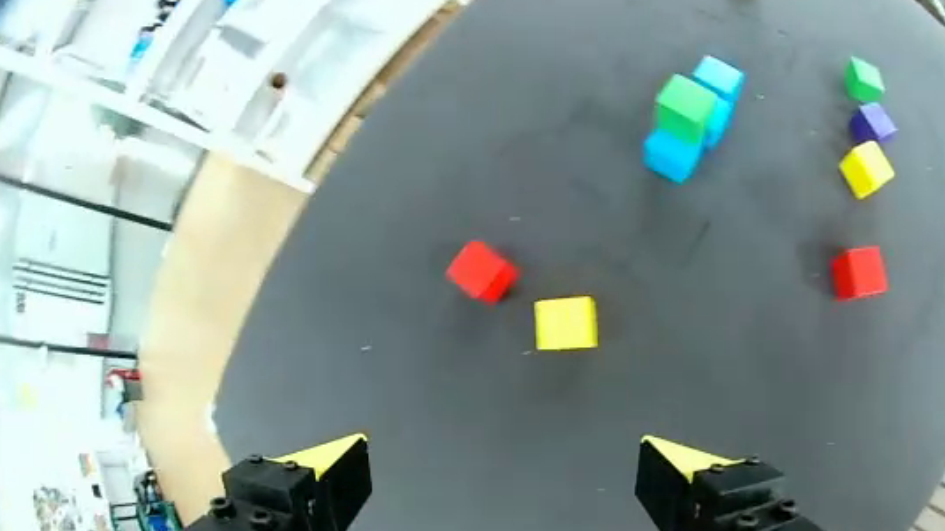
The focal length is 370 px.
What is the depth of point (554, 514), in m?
0.227
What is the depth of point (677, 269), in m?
0.225
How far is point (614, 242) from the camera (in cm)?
24.3
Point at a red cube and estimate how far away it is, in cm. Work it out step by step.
Location: (482, 272)
Edges: (466, 293), (498, 253)
Apparent size = √((498 - 466)² + (293 - 253)²) = 51 px
Actual size ≈ 3.4 cm
Distance = focal length × actual size / apparent size = 370 × 3.4 / 51 = 24.7 cm
